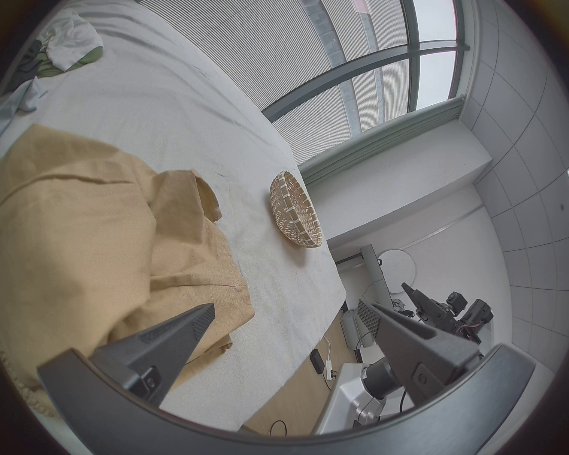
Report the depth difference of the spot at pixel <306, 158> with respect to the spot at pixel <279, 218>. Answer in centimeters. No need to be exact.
It's 128 centimetres farther away.
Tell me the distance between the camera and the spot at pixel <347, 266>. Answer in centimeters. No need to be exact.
It's about 226 centimetres away.
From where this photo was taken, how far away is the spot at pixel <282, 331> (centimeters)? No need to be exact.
The camera is 29 centimetres from the spot at pixel <282, 331>.
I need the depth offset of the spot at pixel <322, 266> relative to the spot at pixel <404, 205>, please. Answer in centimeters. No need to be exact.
Approximately -81 centimetres.
